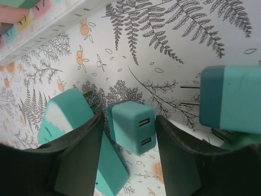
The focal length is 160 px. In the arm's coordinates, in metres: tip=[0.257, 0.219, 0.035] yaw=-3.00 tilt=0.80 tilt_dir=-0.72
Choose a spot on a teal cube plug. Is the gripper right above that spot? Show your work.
Teal cube plug: at (131, 127)
Going straight down, the gripper lands at: (129, 118)
Gap right in the picture: about 0.012 m
Gap up in the picture: about -0.001 m
Picture right, in the arm's axes = (cos(yaw), sin(yaw)) = (cos(-3.00), sin(-3.00)) = (-0.990, -0.141)
Picture up, in the arm's axes = (-sin(yaw), cos(yaw)) = (0.141, -0.990)
Move = gap right * picture right + gap up * picture up = 0.012 * (-0.990, -0.141) + (-0.001) * (0.141, -0.990) = (-0.012, -0.001) m
Target = tip + move = (0.257, 0.219) + (-0.012, -0.001) = (0.245, 0.218) m
Length of the move = sqrt((-0.012)^2 + (-0.001)^2) = 0.012 m
Lined up (within 0.02 m)? 0.012 < 0.02, so yes
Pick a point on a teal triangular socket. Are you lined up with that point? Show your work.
Teal triangular socket: at (67, 116)
Going straight down, the gripper lands at: (129, 118)
Gap right in the picture: about -0.058 m
Gap up in the picture: about -0.004 m
Picture right, in the arm's axes = (cos(yaw), sin(yaw)) = (cos(-3.00), sin(-3.00)) = (-0.990, -0.141)
Picture up, in the arm's axes = (-sin(yaw), cos(yaw)) = (0.141, -0.990)
Move = gap right * picture right + gap up * picture up = -0.058 * (-0.990, -0.141) + (-0.004) * (0.141, -0.990) = (0.057, 0.012) m
Target = tip + move = (0.257, 0.219) + (0.057, 0.012) = (0.314, 0.231) m
Length of the move = sqrt(0.057^2 + 0.012^2) = 0.058 m
Lined up (within 0.02 m)? 0.058 >= 0.02, so no
